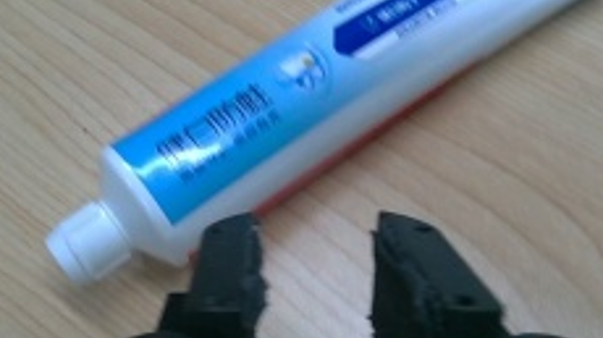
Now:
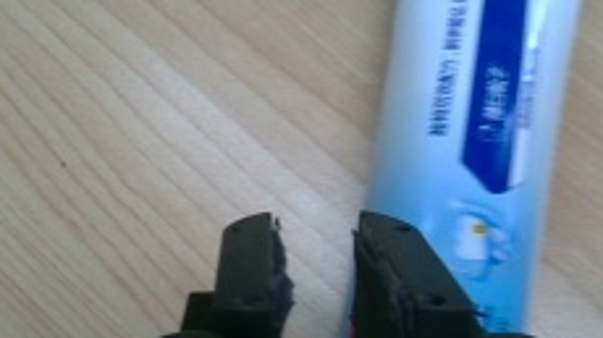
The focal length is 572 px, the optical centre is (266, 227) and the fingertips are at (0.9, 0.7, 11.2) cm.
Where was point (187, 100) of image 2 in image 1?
[190, 74]
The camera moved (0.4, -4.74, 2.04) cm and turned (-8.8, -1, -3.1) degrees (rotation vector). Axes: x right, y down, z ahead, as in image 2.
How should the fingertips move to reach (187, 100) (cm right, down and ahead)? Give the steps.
In image 1: (190, 74)
Lens distortion: small
With the camera's turn undone = (190, 74) rotated by (8.8, 1, 3.1) degrees = (207, -28)
Parallax in y = -28 - 100 = -128 px
Pixels from centre = -28 - 227 = -255 px
Depth = (focal length * move down - pixels from centre * move ahead) / parallax = (572 * (-4.74) - (-255) * 2.04) / (-128) = (-2711.28 - (-520.2)) / (-128) = -2191.08 / (-128) = 17.1 cm
Right of the camera = (x - centre x) * depth / focal length = (187 - 266) * 17.1 / 572 = -2.4 cm
Down from the camera = (y - centre y) * depth / focal length = (100 - 227) * 17.1 / 572 = -3.8 cm
Offset = (right, down, depth) - fingertips = (-2.4, -3.8, 17.1) - (0.9, 0.7, 11.2) = (-3.3, -4.5, 5.9) cm
Between the fingers? no
